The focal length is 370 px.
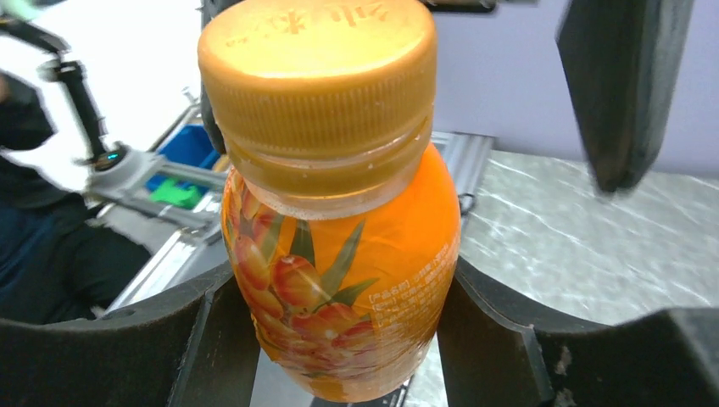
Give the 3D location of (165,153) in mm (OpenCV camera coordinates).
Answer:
(-920, -220, 1679)

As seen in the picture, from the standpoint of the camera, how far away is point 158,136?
7.955 feet

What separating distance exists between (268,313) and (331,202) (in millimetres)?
37

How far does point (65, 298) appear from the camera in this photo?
0.842 meters

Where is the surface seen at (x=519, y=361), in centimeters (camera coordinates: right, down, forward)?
(2.5, 2.7, 6.1)

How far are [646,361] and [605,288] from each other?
61.0 centimetres

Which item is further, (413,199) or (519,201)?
(519,201)

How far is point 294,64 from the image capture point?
0.167ft

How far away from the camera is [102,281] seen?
843 mm

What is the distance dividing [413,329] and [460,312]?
1.4 cm

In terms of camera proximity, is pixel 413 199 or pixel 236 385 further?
pixel 236 385

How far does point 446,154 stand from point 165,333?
2.492ft

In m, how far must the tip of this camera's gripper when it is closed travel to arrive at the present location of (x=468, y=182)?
0.614

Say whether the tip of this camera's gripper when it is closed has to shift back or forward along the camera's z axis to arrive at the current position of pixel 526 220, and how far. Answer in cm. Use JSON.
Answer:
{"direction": "forward", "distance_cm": 49.5}

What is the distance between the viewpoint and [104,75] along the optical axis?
6.654ft

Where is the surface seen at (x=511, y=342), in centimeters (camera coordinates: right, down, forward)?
(2.5, 2.5, 6.4)

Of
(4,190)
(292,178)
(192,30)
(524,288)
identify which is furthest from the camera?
(192,30)

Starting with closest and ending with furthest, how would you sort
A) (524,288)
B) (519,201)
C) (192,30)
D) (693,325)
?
1. (693,325)
2. (524,288)
3. (519,201)
4. (192,30)

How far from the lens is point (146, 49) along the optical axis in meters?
2.280

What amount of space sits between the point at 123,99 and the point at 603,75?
2.608m

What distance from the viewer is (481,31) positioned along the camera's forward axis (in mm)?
625

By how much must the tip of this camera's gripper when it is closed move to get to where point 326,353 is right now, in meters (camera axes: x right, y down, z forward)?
(-0.004, 0.018, -0.060)

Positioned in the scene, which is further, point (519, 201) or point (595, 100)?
point (519, 201)

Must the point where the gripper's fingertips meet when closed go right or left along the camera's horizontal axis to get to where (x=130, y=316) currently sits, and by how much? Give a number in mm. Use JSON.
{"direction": "left", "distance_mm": 41}

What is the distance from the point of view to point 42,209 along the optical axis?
872 millimetres

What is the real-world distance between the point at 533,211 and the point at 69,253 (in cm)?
103.6

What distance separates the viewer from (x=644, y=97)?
73 mm
